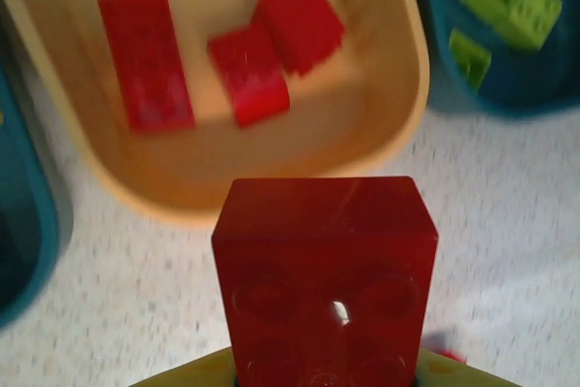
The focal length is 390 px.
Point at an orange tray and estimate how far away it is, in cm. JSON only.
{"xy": [342, 135], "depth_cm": 24.3}
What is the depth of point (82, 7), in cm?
19.8
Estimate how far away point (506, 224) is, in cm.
29.6
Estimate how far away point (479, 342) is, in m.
0.301
